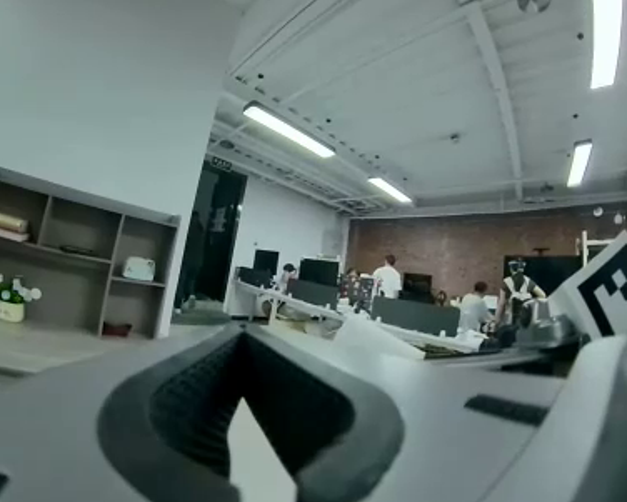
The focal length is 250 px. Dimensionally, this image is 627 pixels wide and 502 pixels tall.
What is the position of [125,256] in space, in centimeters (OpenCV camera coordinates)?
(-81.6, 5.0, 91.4)

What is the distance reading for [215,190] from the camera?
4300mm

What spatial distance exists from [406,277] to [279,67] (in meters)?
4.32

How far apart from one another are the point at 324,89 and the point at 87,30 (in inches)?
80.85

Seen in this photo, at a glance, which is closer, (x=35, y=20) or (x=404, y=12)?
(x=35, y=20)

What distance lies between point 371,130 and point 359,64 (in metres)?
1.14

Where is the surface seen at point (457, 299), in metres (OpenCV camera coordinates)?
(2.710, 0.940, 4.734)

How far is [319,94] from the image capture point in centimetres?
226.0

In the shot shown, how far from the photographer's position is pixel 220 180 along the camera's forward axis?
14.073 feet

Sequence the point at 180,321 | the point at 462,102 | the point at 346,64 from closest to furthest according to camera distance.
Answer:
the point at 346,64 → the point at 462,102 → the point at 180,321

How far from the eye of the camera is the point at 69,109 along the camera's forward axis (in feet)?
2.04

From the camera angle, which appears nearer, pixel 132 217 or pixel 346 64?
pixel 132 217

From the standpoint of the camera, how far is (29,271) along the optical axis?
1.974 ft

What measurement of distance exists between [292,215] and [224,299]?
6.906 ft

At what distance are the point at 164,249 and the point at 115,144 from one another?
550 millimetres

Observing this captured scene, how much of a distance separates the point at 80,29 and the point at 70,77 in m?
0.29

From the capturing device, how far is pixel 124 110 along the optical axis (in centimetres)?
81.2

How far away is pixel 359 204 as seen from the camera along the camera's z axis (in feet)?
18.60

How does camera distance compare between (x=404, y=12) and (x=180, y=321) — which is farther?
(x=180, y=321)

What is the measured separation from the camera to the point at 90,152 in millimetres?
735

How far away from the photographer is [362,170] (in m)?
3.75

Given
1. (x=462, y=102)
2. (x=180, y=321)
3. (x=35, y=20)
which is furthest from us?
(x=180, y=321)

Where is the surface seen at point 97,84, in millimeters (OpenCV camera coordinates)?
(-937, -746, 691)
